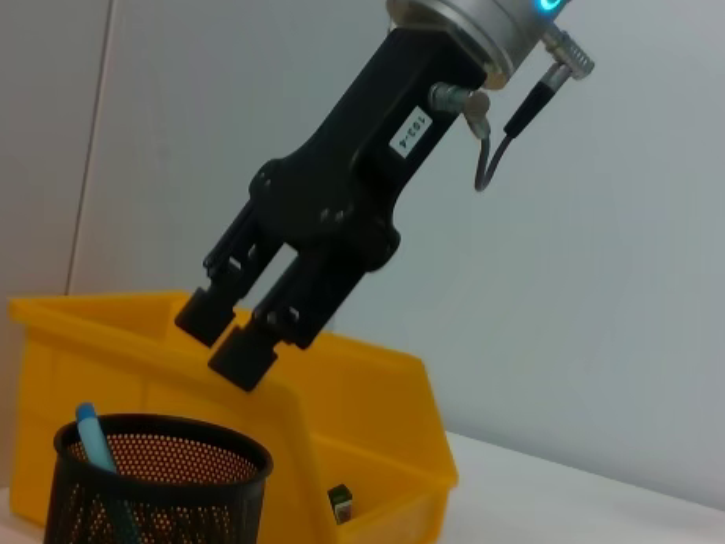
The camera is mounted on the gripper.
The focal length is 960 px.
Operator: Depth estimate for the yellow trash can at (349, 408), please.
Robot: approx. 56.4 cm
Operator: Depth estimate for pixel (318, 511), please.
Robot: approx. 42.5 cm
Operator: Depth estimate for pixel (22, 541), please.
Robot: approx. 50.6 cm
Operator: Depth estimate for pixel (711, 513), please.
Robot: approx. 79.3 cm
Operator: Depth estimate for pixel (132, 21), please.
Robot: approx. 58.6 cm
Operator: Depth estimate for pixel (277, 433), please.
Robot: approx. 43.5 cm
